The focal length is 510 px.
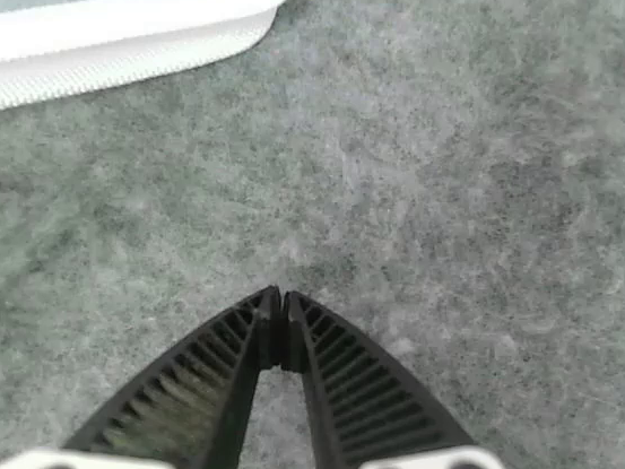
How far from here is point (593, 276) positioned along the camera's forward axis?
5.43 inches

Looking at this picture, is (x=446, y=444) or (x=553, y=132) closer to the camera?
(x=446, y=444)

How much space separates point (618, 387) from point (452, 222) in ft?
0.202

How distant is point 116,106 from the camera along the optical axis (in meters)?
0.139

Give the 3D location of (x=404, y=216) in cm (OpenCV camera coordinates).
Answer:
(2.5, -0.5, 13.8)

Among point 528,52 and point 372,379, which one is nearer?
point 372,379

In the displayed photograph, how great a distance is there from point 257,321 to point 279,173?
42 millimetres

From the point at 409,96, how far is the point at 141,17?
0.071 meters

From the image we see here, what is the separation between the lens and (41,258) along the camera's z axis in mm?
135

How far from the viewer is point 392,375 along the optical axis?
99mm

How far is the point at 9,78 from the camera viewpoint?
0.122m

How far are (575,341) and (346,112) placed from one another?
87 millimetres

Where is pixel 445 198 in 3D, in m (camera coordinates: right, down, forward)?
(0.036, -0.010, 0.138)

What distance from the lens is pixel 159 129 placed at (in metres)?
0.139

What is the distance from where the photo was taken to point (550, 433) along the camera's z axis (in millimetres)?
135

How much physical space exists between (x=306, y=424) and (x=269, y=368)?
0.019 metres

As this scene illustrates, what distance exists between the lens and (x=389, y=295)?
13.6 cm

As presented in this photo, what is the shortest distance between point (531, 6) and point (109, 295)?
14.1cm

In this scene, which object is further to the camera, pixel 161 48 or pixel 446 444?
pixel 161 48

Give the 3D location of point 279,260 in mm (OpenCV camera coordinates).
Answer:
(-9, 7, 137)

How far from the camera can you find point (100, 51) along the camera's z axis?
0.409 feet
